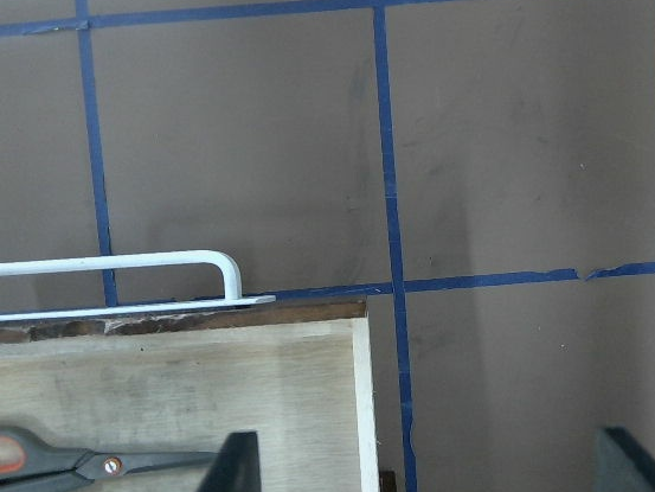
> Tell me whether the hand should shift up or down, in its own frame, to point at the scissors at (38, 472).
The gripper should go down.
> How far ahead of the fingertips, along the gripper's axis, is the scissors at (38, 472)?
I'd say 0.181 m.
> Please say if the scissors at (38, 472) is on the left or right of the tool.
The scissors at (38, 472)? left.
